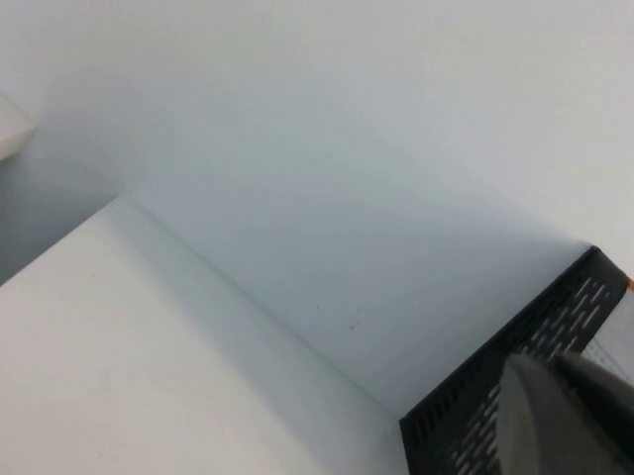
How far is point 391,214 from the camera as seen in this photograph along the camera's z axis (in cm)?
57.3

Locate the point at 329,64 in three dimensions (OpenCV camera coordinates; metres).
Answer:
(0.014, -0.157, 0.520)

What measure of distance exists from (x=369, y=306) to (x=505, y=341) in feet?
0.447

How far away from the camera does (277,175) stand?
0.563 metres

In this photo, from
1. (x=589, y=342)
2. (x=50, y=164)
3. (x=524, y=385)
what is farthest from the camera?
(x=50, y=164)

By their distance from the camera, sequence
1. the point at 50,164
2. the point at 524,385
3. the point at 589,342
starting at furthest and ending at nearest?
1. the point at 50,164
2. the point at 589,342
3. the point at 524,385

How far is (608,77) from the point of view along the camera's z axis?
0.514 m

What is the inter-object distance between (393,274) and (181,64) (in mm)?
280

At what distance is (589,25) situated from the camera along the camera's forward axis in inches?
19.56

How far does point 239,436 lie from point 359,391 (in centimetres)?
23.7

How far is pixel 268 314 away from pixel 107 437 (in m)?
0.291

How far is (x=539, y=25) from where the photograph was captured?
1.635 feet

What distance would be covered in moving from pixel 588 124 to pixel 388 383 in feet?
1.059

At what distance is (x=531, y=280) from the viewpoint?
1.933 ft

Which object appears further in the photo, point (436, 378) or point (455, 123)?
point (436, 378)

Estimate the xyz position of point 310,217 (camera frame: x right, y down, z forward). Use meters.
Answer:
(-0.003, -0.028, 0.578)

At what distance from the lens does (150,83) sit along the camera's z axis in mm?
535

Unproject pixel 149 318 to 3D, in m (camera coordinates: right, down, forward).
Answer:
(-0.124, 0.055, 0.454)

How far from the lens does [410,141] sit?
545mm

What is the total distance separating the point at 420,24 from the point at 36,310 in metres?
0.368

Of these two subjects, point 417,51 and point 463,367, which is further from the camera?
point 463,367

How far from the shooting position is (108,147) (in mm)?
560
